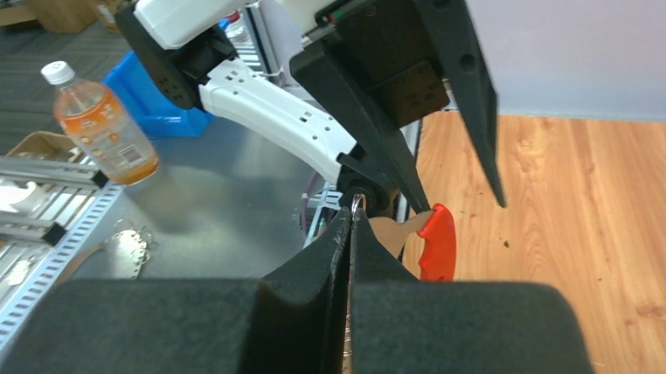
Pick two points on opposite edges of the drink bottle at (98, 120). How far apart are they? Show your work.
Real span ≈ 8.2 cm
Edge pixels: (73, 141), (120, 102)
Span in the image = √((120 - 73)² + (141 - 102)²) = 61 px
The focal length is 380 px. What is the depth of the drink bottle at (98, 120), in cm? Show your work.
Depth = focal length × real span / span in the image = 380 × 8.2 / 61 = 51.1 cm
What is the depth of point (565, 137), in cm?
59.9
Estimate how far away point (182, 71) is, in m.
0.42
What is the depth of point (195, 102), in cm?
44.3
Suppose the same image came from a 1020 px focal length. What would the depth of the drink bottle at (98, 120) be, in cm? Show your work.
Depth = focal length × real span / span in the image = 1020 × 8.2 / 61 = 137.1 cm
